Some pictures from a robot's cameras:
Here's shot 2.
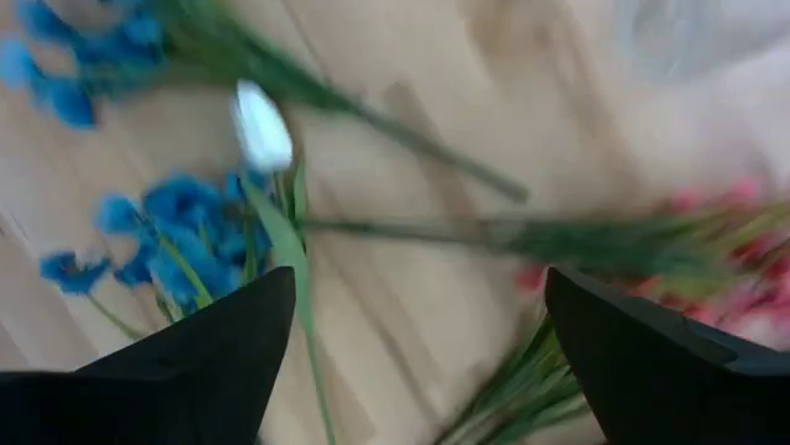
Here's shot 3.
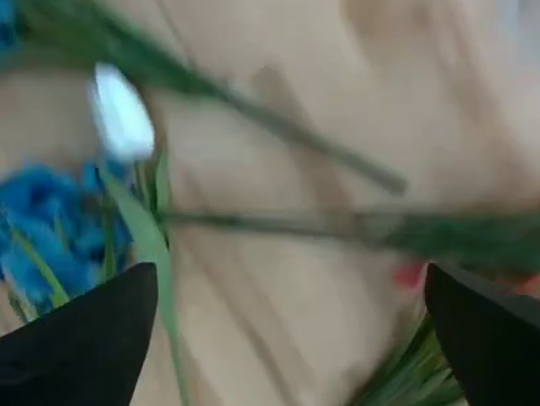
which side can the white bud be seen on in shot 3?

left

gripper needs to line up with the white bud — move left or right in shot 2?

left

